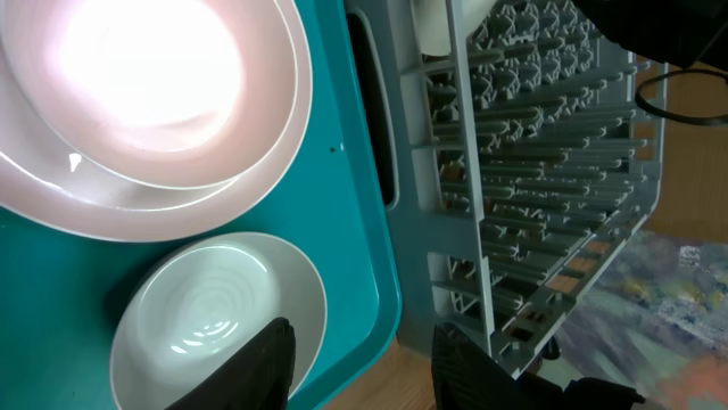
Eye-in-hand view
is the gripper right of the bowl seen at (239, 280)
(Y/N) Y
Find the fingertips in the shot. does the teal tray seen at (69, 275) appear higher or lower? Higher
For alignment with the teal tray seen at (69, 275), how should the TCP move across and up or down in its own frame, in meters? Left: 0.153 meters, down: 0.044 meters
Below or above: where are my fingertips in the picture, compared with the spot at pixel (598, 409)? Above
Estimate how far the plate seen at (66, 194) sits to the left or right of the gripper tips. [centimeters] Left: 13.9 centimeters
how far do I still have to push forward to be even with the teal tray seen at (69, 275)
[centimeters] ~8.4 centimeters
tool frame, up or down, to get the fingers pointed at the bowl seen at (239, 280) Down
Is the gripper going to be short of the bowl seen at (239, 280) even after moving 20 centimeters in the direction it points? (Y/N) N
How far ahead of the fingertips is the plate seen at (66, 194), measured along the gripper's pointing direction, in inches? ~3.3 inches
